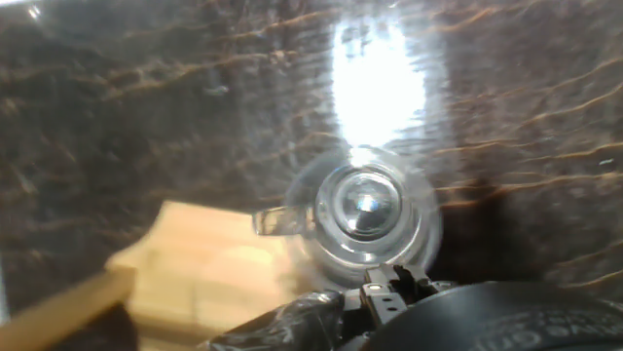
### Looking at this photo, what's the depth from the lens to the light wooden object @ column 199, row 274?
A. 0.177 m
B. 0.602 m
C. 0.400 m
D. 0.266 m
C. 0.400 m

